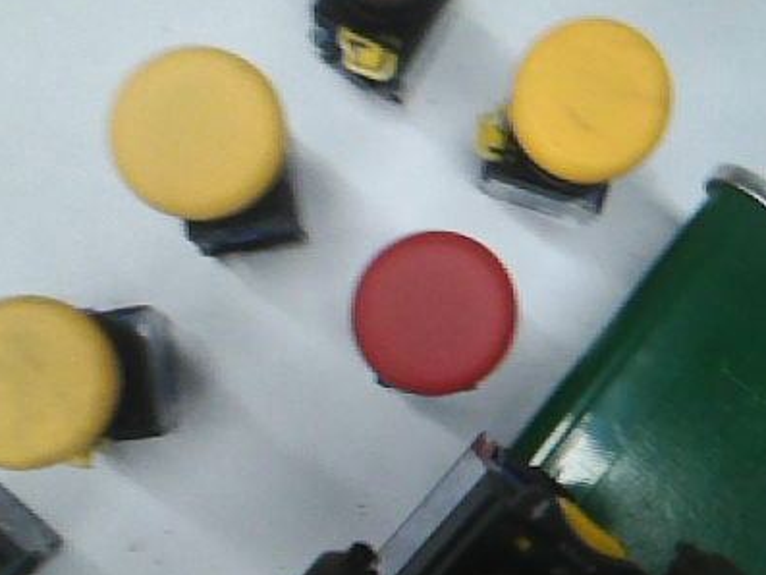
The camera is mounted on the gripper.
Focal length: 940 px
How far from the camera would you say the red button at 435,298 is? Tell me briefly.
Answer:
Approximately 213 millimetres.
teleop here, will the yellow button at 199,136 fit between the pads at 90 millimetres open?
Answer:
yes
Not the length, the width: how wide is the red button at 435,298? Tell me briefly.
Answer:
Probably around 37 millimetres.
